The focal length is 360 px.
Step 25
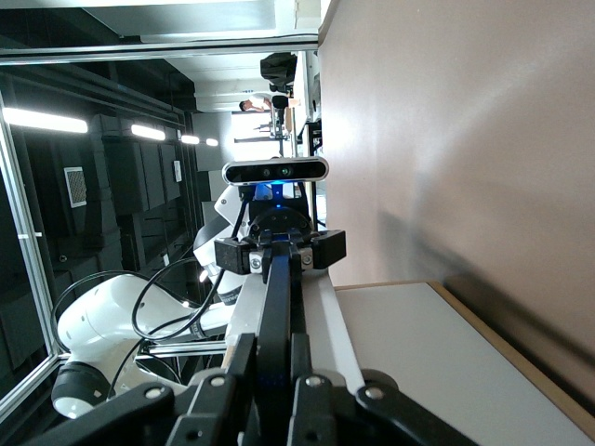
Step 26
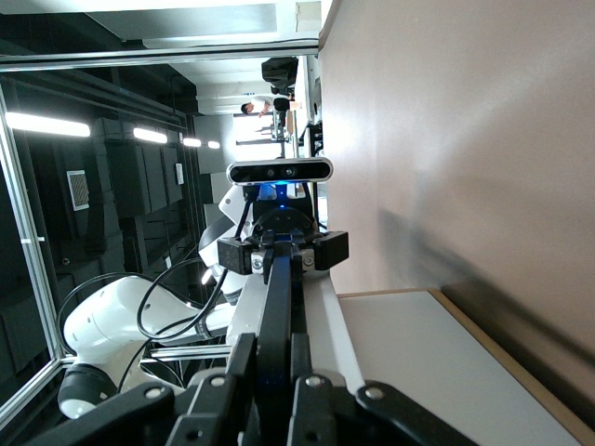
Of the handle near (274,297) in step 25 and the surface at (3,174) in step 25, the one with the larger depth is the surface at (3,174) in step 25.
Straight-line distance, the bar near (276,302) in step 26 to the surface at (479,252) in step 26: 22 centimetres.
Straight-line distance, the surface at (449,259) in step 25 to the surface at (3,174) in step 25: 150 centimetres.
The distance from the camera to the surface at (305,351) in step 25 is 14 centimetres.
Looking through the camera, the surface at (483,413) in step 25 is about 21 centimetres away.
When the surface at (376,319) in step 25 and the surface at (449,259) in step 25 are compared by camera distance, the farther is the surface at (449,259) in step 25.
